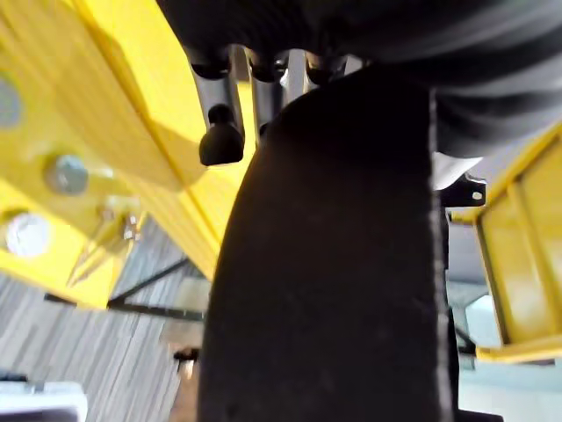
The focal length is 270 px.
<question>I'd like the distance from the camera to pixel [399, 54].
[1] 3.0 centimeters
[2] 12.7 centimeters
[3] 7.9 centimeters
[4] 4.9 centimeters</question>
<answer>[4] 4.9 centimeters</answer>
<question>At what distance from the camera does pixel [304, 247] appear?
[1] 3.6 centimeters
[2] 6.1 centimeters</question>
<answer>[2] 6.1 centimeters</answer>
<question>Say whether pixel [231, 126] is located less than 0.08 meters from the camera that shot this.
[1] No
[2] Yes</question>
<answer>[1] No</answer>
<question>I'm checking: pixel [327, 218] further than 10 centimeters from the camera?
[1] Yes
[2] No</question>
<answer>[2] No</answer>
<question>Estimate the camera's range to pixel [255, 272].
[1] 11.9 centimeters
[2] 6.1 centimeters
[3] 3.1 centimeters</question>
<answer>[2] 6.1 centimeters</answer>
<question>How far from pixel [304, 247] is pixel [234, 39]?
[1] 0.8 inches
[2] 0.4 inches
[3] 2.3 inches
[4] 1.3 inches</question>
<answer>[3] 2.3 inches</answer>
